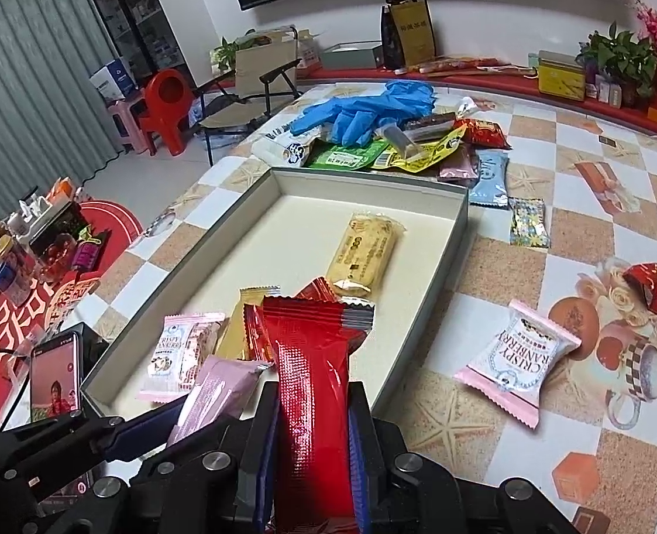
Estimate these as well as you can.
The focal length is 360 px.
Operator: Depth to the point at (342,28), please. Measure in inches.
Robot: 60.5 in
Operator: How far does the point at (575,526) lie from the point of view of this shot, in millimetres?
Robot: 120 mm
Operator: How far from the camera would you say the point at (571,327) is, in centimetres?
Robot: 20.3 cm
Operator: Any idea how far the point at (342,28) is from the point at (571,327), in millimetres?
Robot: 1825 mm
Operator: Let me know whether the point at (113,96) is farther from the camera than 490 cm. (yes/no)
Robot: no
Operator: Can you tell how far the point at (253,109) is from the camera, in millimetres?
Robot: 1483 mm
